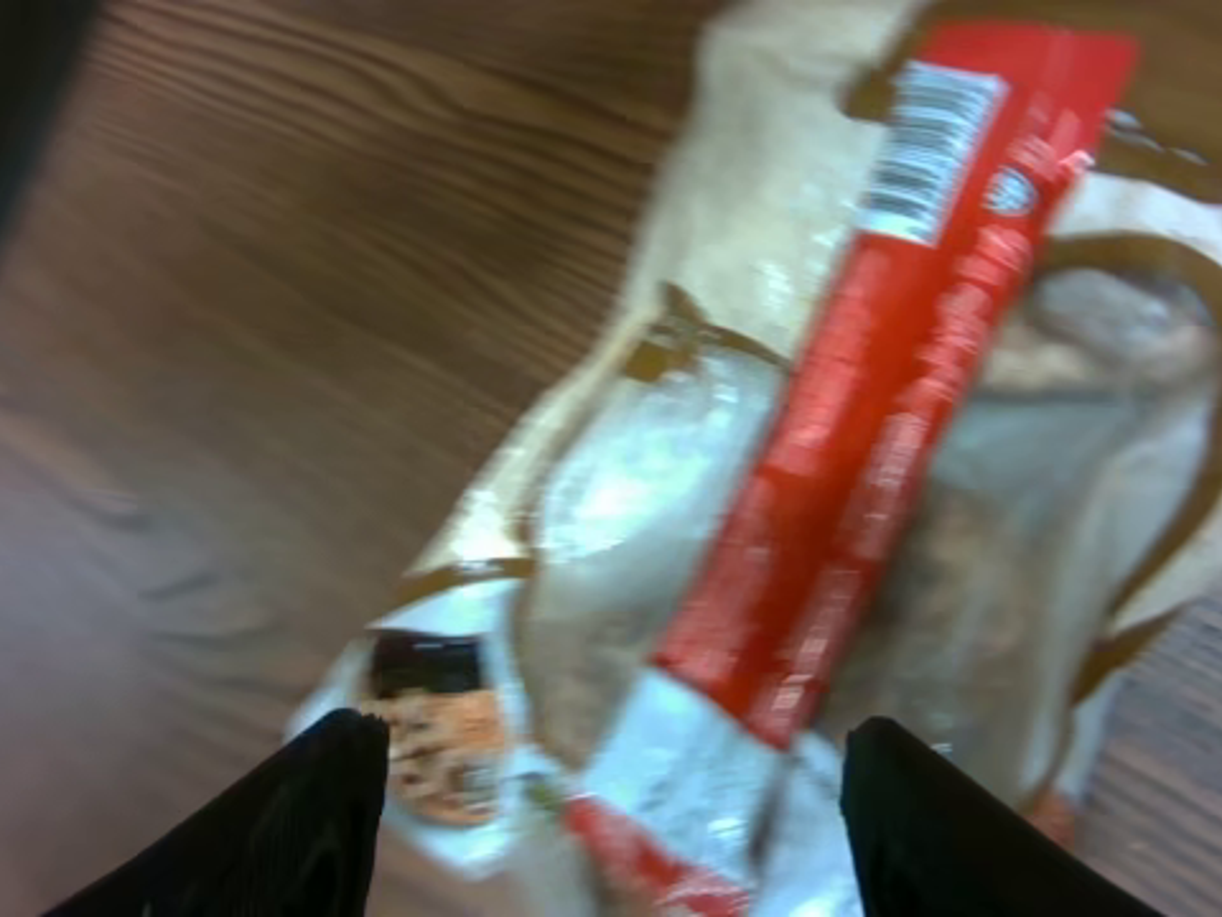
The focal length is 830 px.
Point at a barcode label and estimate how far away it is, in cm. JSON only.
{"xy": [945, 105], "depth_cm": 14.2}
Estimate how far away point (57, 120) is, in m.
0.319
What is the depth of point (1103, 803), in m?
0.144
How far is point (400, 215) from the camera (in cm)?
23.6
